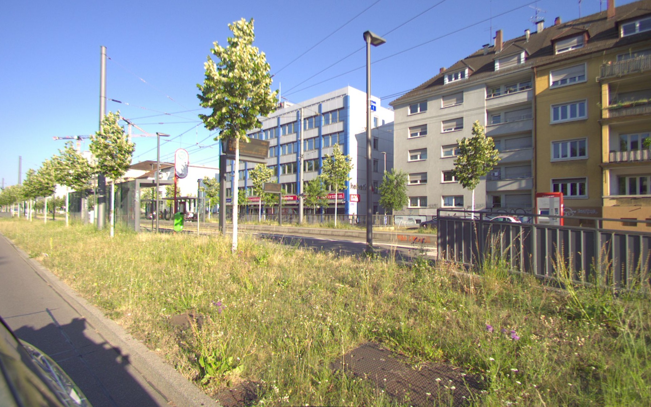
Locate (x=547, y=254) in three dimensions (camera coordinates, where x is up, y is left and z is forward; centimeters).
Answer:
(-69, -308, 460)

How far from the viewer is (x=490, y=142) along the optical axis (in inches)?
708

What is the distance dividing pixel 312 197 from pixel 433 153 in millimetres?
16360

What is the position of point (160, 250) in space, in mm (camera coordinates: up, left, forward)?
(-1355, 4630, 9818)

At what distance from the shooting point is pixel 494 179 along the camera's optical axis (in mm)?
34748

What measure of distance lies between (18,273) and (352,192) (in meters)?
42.0

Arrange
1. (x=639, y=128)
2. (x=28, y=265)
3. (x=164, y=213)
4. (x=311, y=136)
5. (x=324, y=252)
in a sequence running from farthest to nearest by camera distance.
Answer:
(x=311, y=136) > (x=164, y=213) > (x=639, y=128) > (x=28, y=265) > (x=324, y=252)

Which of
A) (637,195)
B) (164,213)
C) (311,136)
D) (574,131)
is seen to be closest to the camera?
(637,195)

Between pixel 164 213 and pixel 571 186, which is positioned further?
pixel 164 213

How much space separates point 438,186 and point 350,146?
48.3 feet

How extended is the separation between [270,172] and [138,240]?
19.8 meters

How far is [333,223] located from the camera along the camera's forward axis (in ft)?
83.5

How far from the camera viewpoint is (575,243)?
4377mm

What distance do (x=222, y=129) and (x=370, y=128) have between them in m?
3.68

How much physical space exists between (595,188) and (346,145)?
28170 mm

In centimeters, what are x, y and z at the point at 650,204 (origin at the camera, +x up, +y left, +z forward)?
(-13, -2372, 2431)

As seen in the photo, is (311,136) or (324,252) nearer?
(324,252)

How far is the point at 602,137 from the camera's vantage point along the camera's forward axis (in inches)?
1110

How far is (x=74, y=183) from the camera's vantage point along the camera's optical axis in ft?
73.1

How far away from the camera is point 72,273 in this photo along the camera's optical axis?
647 cm

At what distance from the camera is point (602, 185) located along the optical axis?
92.5 feet

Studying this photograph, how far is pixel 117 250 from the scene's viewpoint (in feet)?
34.7

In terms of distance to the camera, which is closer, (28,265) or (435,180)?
(28,265)
